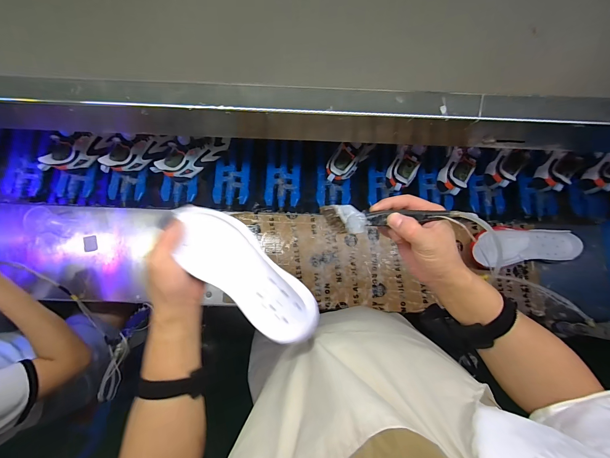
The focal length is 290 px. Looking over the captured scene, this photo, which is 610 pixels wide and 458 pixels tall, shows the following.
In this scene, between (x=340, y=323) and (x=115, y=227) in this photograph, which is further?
(x=115, y=227)

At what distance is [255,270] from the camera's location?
38.2 cm

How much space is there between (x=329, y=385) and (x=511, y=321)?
23.8cm

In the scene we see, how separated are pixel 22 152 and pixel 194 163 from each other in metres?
0.505

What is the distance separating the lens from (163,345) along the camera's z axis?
0.372m

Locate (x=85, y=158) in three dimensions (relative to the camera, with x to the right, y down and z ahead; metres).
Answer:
(-0.563, -0.181, 0.751)

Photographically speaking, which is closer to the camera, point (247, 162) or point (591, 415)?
point (591, 415)

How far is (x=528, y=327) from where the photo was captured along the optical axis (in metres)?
0.350

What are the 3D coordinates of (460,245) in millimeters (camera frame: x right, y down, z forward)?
(396, 42, 745)

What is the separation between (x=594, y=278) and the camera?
0.714 m

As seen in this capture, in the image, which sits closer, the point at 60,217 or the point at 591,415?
the point at 591,415

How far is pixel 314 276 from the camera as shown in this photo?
0.721m

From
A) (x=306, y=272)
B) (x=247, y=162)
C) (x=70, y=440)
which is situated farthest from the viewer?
(x=70, y=440)

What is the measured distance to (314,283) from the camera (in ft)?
2.360

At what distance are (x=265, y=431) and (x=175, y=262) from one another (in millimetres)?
219

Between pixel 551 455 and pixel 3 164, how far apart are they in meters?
1.208

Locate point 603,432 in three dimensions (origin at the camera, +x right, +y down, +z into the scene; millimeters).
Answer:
(268, 183, 263)

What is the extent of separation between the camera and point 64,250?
726 mm

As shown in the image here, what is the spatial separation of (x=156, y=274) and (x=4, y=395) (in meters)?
0.431

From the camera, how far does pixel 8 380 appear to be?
0.518 m

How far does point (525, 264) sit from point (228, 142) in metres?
0.825

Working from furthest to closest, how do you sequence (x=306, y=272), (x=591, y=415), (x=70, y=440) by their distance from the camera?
(x=70, y=440) → (x=306, y=272) → (x=591, y=415)

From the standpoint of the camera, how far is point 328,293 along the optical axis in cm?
71.3
